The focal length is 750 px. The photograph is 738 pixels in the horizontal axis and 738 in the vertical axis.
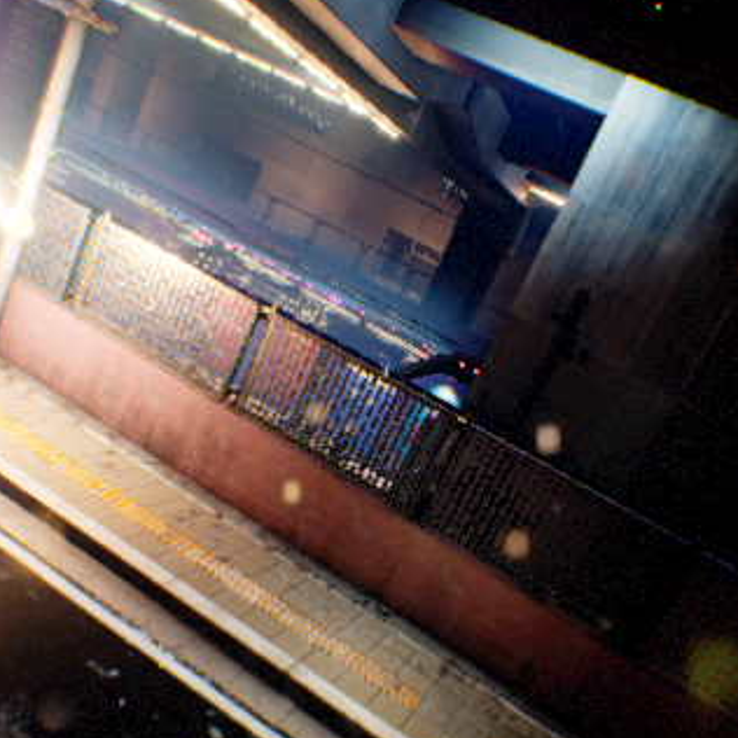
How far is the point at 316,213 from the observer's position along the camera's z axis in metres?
57.0

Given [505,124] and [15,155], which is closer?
[15,155]

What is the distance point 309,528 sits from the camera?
819 centimetres

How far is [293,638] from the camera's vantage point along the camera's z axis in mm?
6590

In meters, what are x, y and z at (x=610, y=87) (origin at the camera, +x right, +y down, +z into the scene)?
(5.54, -6.24, 17.75)

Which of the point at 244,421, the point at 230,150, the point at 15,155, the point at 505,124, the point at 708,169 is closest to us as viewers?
the point at 244,421

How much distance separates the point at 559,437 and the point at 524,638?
297 centimetres

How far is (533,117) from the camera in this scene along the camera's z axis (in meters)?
29.5

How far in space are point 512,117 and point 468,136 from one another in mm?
3188

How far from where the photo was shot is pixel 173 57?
61.7 m

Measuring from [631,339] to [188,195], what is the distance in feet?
81.9

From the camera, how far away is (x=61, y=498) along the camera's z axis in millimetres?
7261

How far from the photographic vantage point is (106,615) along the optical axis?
20.2 ft

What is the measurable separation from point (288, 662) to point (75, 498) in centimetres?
276

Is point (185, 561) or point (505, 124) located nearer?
point (185, 561)

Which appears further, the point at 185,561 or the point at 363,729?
the point at 185,561

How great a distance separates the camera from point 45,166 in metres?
8.73

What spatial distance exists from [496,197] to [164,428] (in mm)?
31116

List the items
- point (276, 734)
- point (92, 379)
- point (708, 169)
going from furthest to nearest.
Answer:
point (708, 169) → point (92, 379) → point (276, 734)

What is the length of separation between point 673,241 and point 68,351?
13326 mm

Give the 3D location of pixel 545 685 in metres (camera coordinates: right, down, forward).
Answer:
(1.80, 3.23, 7.16)

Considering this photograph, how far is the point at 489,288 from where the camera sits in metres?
41.1

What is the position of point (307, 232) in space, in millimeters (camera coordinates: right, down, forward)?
(-4382, -9662, 57310)
